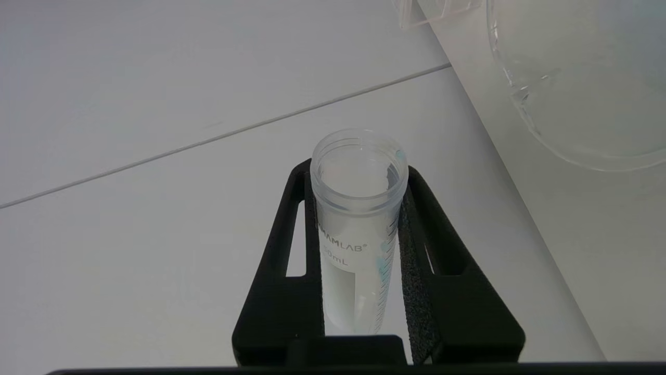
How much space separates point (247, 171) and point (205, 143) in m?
0.067

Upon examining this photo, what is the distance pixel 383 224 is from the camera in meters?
0.111

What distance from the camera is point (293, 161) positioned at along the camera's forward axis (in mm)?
379

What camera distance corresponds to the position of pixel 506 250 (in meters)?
0.330

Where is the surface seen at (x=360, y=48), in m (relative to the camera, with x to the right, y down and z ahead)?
(0.040, -0.172, 0.424)

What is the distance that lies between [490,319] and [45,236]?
469 mm

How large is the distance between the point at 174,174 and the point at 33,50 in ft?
0.998

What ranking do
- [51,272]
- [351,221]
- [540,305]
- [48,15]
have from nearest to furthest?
[351,221] < [540,305] < [51,272] < [48,15]

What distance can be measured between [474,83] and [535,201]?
140 mm

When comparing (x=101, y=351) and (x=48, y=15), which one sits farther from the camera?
(x=48, y=15)

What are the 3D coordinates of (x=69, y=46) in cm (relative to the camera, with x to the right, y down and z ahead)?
(-36.1, -19.2, 46.2)

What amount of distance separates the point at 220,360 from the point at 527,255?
31.2 cm

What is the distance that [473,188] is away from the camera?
35.5cm

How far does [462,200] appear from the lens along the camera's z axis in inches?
13.84

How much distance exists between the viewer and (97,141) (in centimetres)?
40.8

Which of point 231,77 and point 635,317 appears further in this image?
point 231,77

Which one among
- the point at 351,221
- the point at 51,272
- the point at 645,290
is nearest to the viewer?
the point at 351,221

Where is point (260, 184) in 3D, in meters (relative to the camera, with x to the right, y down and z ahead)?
(-0.076, 0.000, 0.373)

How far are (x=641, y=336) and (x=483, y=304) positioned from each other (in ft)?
0.986

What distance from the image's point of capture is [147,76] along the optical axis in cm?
43.4

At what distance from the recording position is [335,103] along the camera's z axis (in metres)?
0.400

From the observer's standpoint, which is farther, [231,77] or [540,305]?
[231,77]

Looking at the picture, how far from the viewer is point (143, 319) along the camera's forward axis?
1.103 ft
